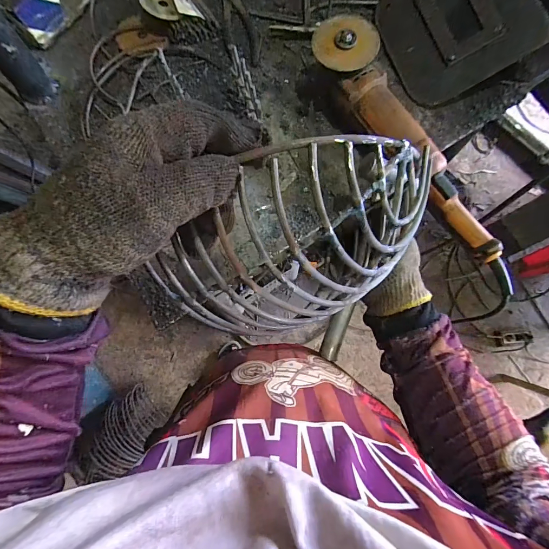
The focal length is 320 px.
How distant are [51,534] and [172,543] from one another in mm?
57

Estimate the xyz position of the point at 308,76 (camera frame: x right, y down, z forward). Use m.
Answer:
(0.056, -0.328, 0.532)

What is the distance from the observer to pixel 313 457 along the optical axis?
241 millimetres

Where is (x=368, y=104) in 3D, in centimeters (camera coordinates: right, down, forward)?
(12.9, -23.2, 43.7)

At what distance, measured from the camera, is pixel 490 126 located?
144.7 centimetres

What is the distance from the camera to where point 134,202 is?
15.9cm

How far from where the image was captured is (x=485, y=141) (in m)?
1.469

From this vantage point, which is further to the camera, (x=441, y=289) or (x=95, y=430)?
(x=441, y=289)

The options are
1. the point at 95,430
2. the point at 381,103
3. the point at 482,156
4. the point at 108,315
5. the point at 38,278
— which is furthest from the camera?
the point at 482,156

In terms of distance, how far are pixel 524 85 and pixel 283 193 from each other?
0.400 m

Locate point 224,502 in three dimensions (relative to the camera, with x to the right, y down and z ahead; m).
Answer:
(-0.027, 0.125, 0.175)

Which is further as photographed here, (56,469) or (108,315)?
(108,315)

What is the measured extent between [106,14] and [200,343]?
1.027 meters

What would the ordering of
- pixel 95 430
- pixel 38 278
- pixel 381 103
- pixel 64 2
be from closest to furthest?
pixel 38 278 → pixel 381 103 → pixel 64 2 → pixel 95 430

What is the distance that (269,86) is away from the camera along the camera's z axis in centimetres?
52.3

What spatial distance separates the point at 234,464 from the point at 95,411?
1.215m

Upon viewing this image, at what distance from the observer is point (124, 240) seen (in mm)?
163

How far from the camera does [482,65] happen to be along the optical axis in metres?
0.473

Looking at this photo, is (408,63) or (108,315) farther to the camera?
(108,315)

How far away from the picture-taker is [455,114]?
50.6cm

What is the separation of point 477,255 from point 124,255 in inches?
16.56

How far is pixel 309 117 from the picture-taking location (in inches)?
20.00

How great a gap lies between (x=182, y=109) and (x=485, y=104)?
20.42 inches
